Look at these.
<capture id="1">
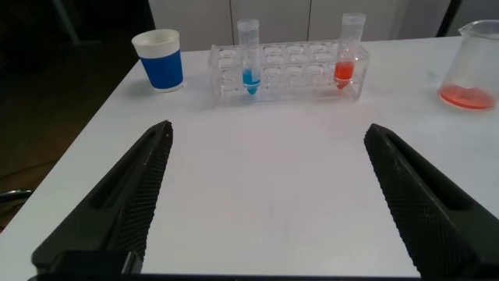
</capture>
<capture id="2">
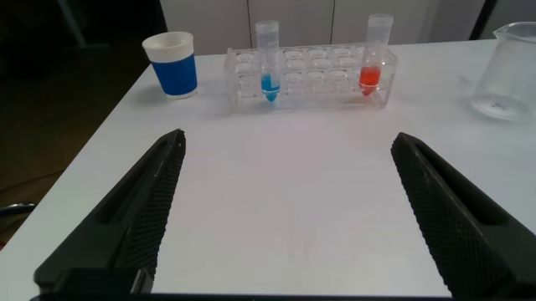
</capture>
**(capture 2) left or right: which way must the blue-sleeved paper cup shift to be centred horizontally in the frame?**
right

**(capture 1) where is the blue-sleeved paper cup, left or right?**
left

